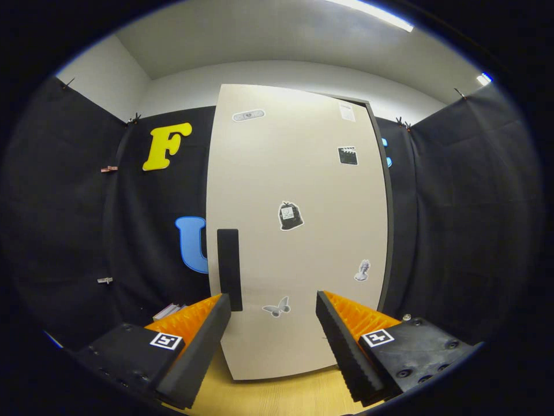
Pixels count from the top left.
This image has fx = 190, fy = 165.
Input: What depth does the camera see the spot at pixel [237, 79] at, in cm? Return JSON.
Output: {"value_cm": 90.1}
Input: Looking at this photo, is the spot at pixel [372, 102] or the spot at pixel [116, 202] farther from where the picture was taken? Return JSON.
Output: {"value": "spot at pixel [372, 102]"}
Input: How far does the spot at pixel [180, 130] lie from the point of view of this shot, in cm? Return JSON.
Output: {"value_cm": 78.5}
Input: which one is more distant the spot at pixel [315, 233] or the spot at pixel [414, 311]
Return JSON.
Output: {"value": "spot at pixel [414, 311]"}
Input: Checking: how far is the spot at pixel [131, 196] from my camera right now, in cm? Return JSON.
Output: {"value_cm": 70.1}
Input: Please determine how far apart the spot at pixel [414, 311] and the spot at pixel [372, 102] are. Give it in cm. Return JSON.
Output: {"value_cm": 161.7}
